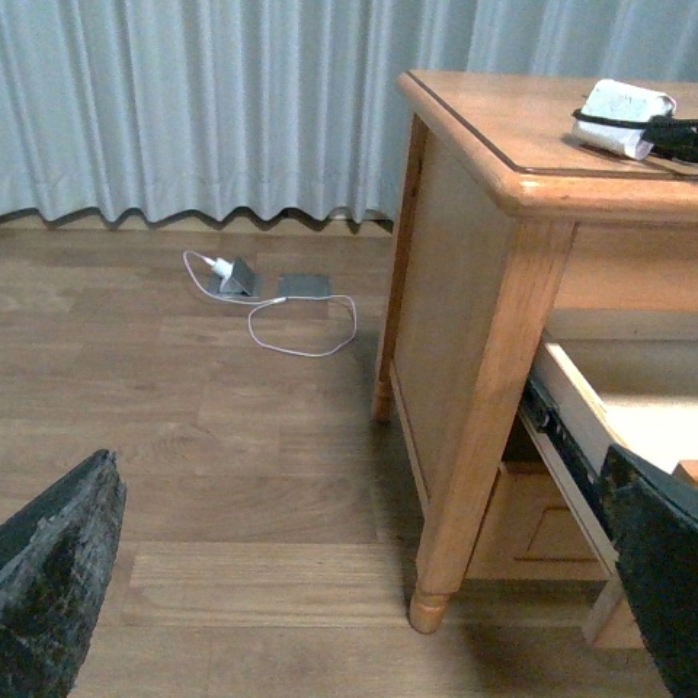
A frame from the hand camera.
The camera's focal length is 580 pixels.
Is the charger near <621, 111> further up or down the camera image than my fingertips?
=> Up
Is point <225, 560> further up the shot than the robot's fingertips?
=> No
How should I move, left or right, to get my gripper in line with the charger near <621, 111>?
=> Right!
